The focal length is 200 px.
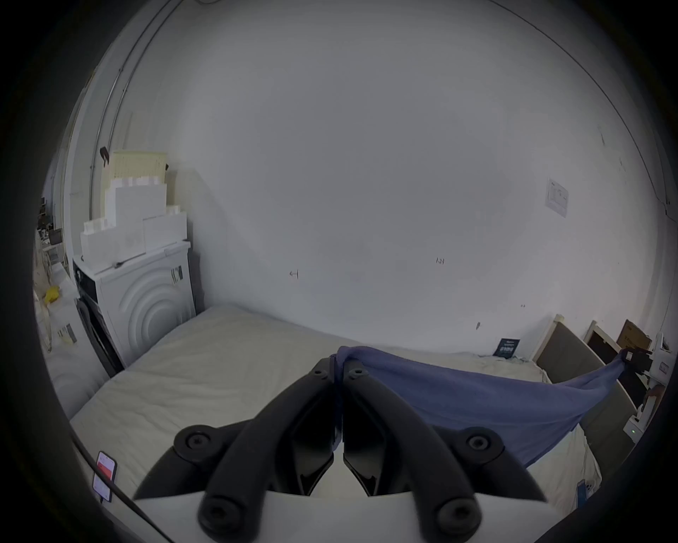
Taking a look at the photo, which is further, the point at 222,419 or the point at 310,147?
the point at 310,147

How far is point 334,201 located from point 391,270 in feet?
1.278

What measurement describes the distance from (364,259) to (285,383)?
1.959ft

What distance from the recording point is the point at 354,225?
83.5 centimetres

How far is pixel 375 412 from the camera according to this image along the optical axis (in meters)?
0.062

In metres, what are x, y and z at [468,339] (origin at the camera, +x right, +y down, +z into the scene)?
(0.700, 0.365, 0.907)

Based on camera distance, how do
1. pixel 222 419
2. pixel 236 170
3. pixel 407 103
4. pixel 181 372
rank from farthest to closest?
pixel 236 170
pixel 407 103
pixel 181 372
pixel 222 419

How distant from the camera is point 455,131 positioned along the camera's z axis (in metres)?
0.630

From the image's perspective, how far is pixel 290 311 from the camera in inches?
39.84

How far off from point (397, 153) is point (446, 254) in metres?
0.478

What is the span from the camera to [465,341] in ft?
2.996

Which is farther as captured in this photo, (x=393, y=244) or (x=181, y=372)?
(x=393, y=244)

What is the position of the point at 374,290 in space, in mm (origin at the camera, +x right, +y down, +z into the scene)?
(161, 84, 906)

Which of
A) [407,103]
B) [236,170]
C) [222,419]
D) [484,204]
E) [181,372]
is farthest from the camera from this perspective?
[236,170]

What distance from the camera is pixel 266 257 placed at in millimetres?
947

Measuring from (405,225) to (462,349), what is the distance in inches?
29.74

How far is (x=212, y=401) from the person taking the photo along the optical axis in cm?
46.7

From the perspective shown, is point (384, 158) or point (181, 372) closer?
point (181, 372)

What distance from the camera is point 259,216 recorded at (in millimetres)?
890

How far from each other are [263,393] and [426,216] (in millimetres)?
920

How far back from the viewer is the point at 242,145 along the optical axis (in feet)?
2.584

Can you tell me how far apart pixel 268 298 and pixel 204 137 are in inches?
39.48

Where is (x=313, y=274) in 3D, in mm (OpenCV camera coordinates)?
(-123, 13, 932)
